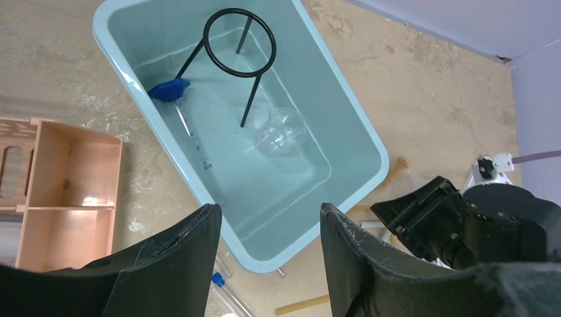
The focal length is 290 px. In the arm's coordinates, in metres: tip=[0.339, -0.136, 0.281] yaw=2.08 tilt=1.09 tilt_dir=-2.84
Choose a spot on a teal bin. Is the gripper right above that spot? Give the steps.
Teal bin: pixel (269, 191)
Going straight down, the gripper lands at: (205, 217)
Gap right in the picture ≈ 0.092 m
Gap up in the picture ≈ 0.041 m
Picture right, in the arm's axes = (cos(yaw), sin(yaw)) = (cos(2.08), sin(2.08)) = (-0.487, 0.873)
Picture up, in the arm's axes = (-sin(yaw), cos(yaw)) = (-0.873, -0.487)
Move = gap right × picture right + gap up × picture up = 0.092 × (-0.487, 0.873) + 0.041 × (-0.873, -0.487) = (-0.081, 0.060) m
Goal = tip + move = (0.339, -0.136) + (-0.081, 0.060) = (0.258, -0.076) m
Distance to move = √((-0.081)² + 0.060²) = 0.101 m
Lined up (within 0.02 m)? 0.101 ≥ 0.02, so no
